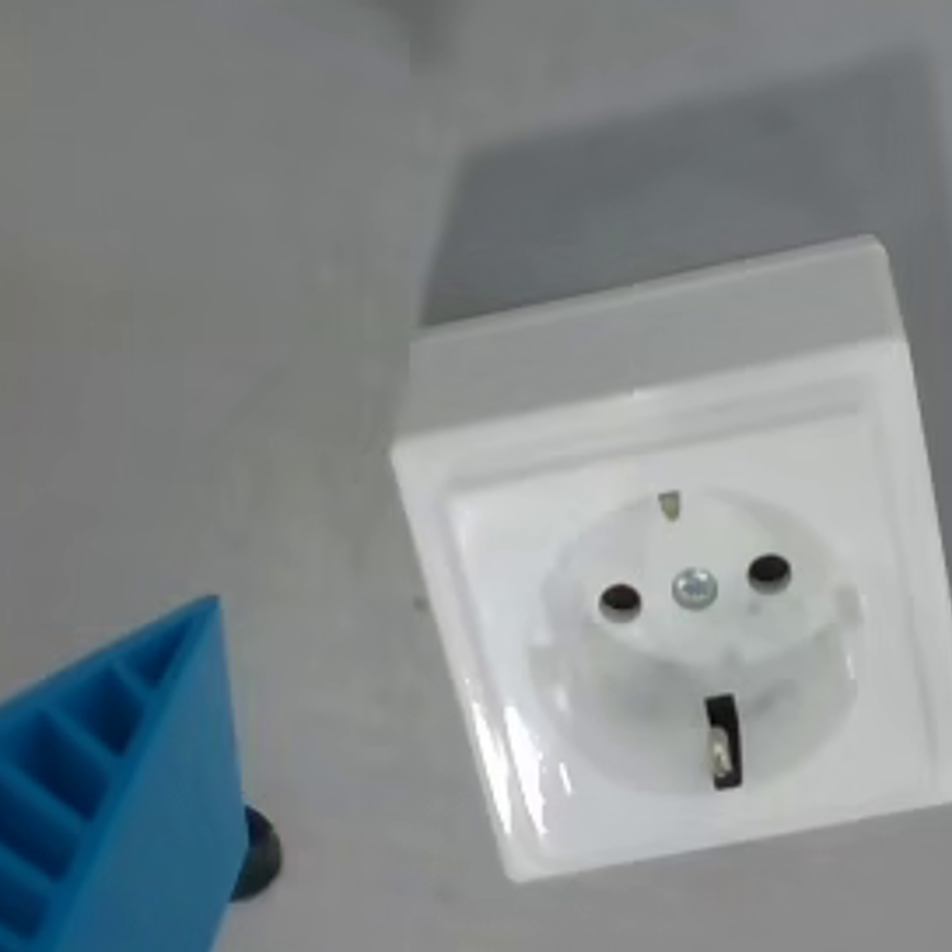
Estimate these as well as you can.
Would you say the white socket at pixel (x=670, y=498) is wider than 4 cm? Yes
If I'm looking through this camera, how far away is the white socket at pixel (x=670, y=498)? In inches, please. Roughly 9.8 in.
